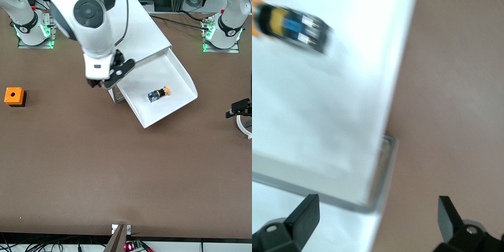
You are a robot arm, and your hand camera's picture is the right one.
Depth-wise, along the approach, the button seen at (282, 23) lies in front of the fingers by 4.0 cm.
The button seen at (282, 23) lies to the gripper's left.
